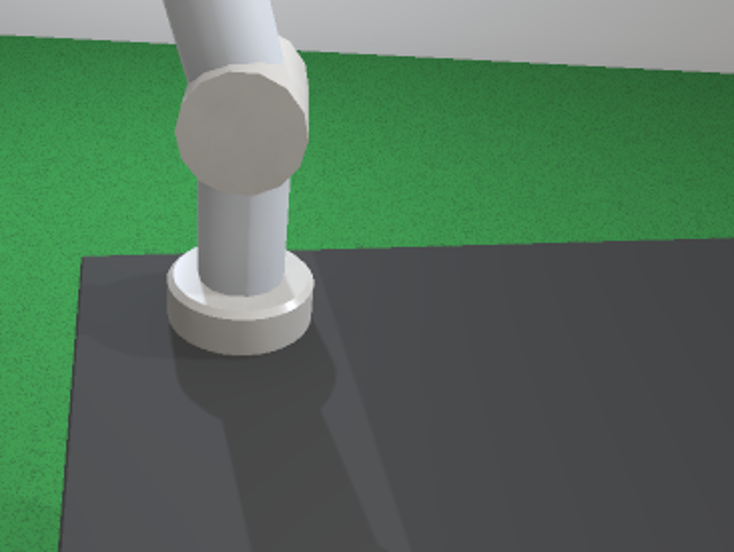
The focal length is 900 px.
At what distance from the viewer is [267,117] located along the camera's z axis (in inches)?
19.17

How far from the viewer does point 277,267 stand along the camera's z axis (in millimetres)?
568

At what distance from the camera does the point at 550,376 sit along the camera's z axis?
0.584 m

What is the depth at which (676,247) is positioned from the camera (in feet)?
2.457

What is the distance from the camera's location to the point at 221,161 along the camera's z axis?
0.499 metres

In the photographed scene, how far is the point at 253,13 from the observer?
1.564ft

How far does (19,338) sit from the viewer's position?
1667 mm

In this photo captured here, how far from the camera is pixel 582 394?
57.2 cm

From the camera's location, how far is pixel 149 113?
2644 millimetres
